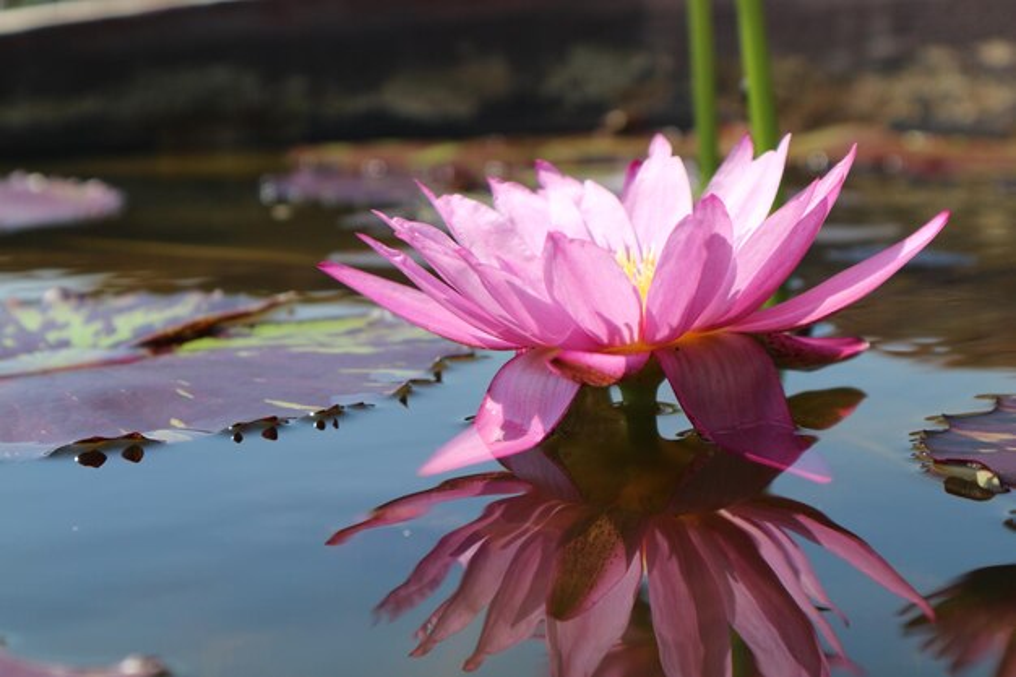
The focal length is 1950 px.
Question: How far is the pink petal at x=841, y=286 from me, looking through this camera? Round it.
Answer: 45 centimetres, roughly.

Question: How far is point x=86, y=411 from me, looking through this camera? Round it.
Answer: 49 centimetres, roughly.

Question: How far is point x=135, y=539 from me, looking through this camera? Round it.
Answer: 41 centimetres, roughly.

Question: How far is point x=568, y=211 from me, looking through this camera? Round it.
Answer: 49 centimetres, roughly.

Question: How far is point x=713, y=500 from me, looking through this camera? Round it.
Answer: 42 centimetres, roughly.

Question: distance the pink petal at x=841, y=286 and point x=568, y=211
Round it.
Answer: 8 centimetres

